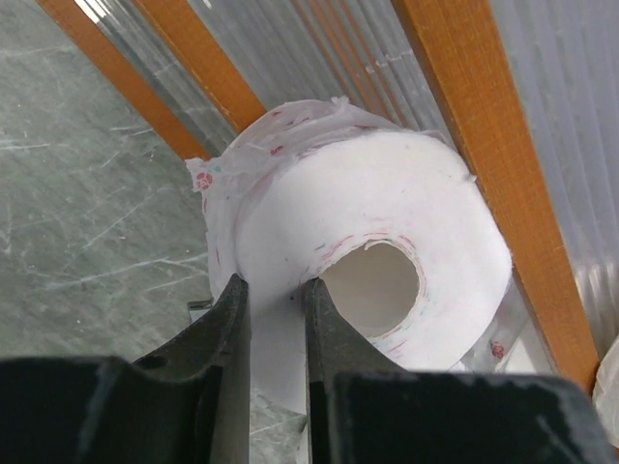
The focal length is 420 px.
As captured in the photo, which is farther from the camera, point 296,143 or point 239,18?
point 239,18

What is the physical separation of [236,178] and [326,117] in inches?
1.54

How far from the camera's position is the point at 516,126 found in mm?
128

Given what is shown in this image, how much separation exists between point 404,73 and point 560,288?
1.017 feet

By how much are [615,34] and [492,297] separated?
0.331ft

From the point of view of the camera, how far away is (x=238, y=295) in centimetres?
11.8

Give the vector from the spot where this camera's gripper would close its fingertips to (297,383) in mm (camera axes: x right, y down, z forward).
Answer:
(4, 38, 5)

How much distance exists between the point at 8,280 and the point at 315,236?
0.356 meters

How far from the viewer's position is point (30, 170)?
0.338 meters

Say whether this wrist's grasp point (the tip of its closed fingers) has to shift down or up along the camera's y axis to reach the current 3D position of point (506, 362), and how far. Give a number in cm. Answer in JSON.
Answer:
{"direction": "down", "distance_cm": 5.4}

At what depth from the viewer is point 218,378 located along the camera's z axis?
63 mm

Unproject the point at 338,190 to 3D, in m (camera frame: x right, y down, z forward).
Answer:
(0.009, -0.013, 0.136)

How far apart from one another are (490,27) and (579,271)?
127mm

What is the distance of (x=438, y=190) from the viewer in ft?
0.469

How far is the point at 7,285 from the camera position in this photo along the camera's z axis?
1.200 feet

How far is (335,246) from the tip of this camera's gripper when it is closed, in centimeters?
2.3

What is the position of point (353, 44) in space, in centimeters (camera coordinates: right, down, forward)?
(4.0, -17.2, 38.5)

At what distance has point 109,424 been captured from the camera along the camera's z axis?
1.31 inches

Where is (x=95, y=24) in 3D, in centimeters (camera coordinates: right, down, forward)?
(-15.6, -15.1, 29.9)

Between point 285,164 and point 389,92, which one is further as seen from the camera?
point 389,92

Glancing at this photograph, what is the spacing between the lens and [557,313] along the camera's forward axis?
18.1 centimetres

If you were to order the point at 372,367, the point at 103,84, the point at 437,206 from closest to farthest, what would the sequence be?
the point at 372,367 < the point at 437,206 < the point at 103,84

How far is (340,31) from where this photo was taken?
0.374 metres

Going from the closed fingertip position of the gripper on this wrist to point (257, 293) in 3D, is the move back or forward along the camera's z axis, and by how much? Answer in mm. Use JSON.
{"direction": "back", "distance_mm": 29}

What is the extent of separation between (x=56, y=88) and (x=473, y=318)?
34.1 centimetres

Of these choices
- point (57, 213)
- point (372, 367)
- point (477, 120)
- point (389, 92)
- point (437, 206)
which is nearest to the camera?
point (372, 367)

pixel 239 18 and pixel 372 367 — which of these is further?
pixel 239 18
